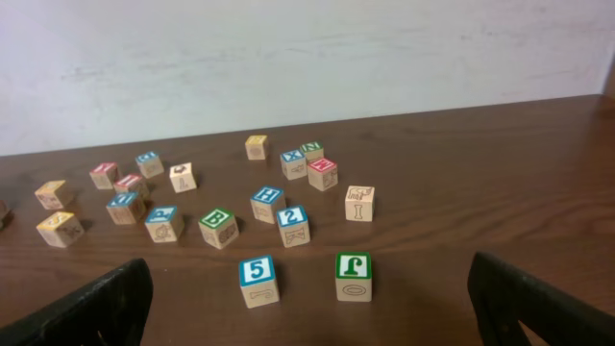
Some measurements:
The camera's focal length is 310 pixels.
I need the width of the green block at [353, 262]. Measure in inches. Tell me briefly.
roughly 1.2 inches
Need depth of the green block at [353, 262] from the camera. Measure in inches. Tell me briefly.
Around 10.7 inches.
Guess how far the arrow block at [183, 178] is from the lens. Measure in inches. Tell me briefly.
Around 17.4 inches.
